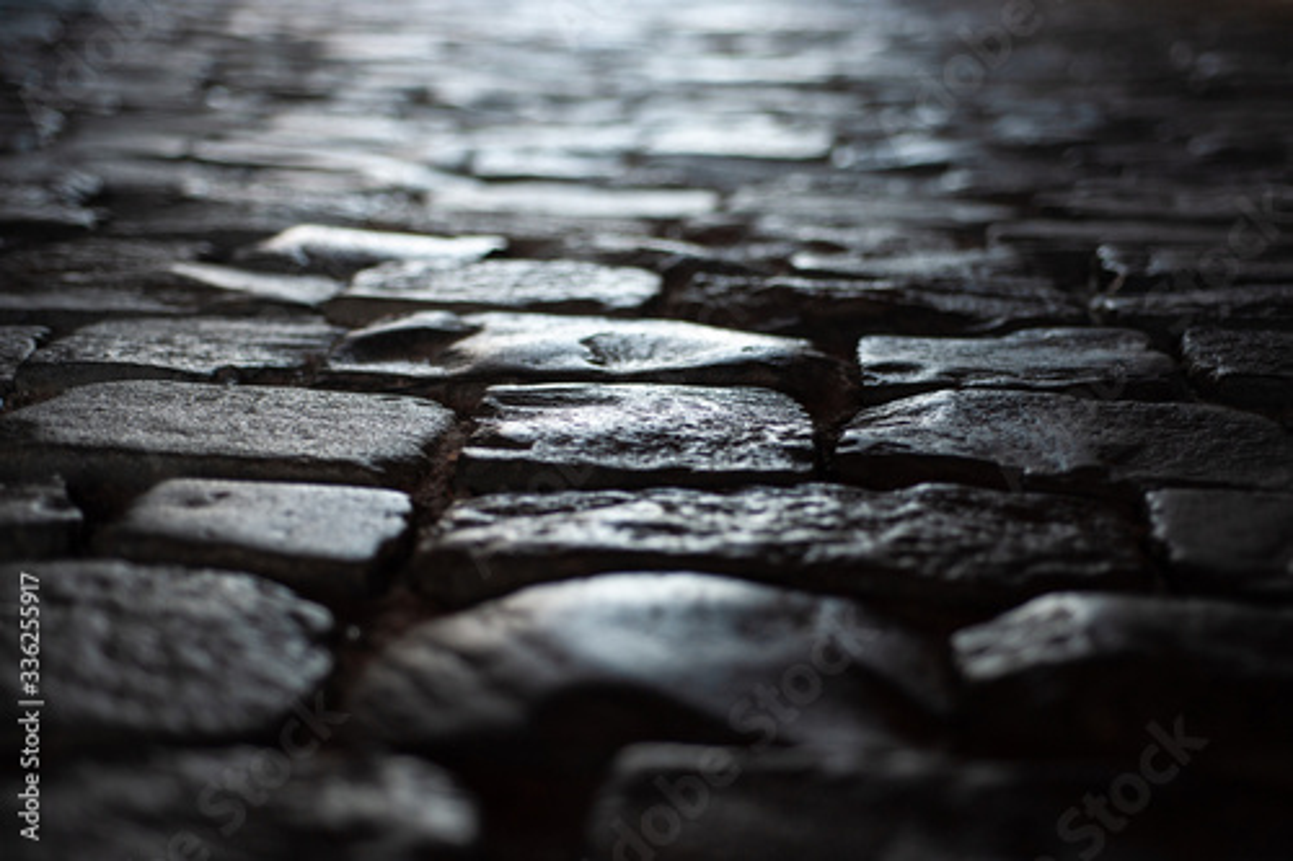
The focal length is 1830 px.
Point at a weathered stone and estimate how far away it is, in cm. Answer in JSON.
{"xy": [787, 541], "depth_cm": 66.6}
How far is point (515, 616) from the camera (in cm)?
61.5
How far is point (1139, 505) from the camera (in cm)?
70.5
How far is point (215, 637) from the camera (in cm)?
59.9
